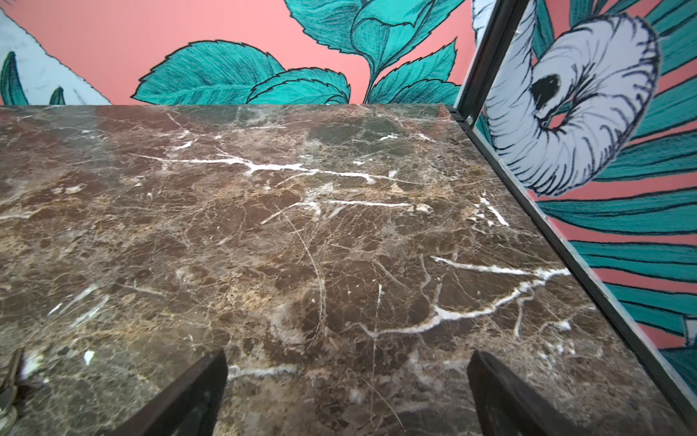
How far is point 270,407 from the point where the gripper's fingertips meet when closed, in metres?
0.08

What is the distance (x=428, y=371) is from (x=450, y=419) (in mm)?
25

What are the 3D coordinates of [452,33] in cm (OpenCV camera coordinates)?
(16.0, -26.9, 36.4)

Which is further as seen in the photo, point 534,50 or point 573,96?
point 534,50

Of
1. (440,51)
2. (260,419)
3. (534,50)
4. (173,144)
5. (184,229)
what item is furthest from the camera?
(440,51)

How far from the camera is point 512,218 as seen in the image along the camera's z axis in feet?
0.81

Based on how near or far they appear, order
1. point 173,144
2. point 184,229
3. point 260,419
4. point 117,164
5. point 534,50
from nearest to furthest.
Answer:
point 260,419, point 184,229, point 117,164, point 173,144, point 534,50

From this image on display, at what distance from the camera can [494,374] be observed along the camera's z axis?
7.5 cm

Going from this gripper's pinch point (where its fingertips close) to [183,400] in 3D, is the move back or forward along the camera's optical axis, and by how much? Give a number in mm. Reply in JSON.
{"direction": "back", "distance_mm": 24}

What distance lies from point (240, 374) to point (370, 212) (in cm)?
16.1

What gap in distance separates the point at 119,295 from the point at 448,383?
236 millimetres

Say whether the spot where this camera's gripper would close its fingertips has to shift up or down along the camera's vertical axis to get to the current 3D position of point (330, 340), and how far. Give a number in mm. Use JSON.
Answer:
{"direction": "down", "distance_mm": 22}

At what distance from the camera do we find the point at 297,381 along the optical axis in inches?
5.92

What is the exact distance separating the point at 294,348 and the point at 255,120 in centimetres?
29.1

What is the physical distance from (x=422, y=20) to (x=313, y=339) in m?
0.41

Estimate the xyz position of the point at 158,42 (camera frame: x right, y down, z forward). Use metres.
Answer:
(-0.259, -0.238, 0.339)

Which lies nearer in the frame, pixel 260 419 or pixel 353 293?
pixel 260 419

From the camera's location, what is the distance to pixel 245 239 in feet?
0.70

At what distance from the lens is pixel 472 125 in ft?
1.42

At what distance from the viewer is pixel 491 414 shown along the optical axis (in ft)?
0.26

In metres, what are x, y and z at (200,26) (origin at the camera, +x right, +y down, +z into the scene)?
(-0.197, -0.254, 0.332)

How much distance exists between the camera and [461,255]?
0.701ft

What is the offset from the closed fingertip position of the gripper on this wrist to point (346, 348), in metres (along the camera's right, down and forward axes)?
(0.001, 0.026, 0.069)

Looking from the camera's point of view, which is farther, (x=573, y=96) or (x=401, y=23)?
(x=401, y=23)

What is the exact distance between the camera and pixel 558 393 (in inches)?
6.01

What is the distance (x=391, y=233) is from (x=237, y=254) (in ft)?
0.44

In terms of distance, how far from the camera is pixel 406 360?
0.527 ft
